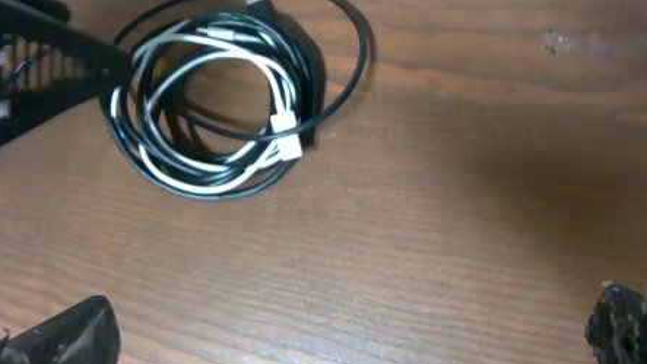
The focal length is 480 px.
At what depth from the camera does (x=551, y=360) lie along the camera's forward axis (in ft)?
0.752

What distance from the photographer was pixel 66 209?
1.056ft

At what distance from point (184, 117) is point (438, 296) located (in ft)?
0.639

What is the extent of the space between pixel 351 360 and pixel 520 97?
17.3cm

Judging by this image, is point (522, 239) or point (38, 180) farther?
point (38, 180)

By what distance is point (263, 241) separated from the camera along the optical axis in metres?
0.282

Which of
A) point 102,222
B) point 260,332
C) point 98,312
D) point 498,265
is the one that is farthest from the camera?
point 102,222

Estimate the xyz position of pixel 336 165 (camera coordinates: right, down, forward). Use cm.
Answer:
(0.8, -1.0, 28.2)

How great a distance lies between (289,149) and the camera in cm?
27.9

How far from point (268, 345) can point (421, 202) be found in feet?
0.381

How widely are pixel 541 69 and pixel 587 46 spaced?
0.030 m

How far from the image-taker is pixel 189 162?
0.934 feet

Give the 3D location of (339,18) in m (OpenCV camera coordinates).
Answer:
(0.011, -0.107, 0.306)

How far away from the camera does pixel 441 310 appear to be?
9.75 inches

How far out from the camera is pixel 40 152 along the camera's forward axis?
33.9cm

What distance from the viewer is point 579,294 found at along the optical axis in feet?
0.765

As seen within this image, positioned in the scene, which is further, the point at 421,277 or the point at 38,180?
the point at 38,180

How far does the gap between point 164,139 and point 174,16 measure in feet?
0.348

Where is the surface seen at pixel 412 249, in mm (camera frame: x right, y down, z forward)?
(49, 37, 259)

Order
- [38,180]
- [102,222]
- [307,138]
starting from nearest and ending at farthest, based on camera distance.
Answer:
[307,138], [102,222], [38,180]

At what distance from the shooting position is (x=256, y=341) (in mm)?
269

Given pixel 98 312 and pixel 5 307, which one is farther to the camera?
pixel 5 307

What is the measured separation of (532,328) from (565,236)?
50 millimetres
